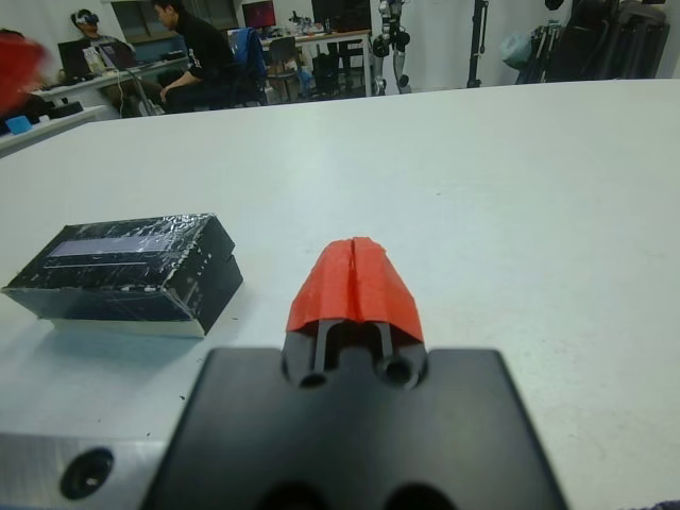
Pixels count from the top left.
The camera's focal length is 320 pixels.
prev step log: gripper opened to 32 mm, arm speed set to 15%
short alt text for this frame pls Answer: Red-tipped gripper near a scuffed black box
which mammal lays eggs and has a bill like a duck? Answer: The platypus
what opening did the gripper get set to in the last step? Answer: The gripper was opened to 32 mm.
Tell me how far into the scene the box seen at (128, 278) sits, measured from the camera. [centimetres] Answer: ~14.8cm
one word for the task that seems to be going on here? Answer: Grasping
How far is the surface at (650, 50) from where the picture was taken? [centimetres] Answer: ~141.0cm
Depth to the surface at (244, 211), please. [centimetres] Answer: ~28.8cm
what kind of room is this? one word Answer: Lab
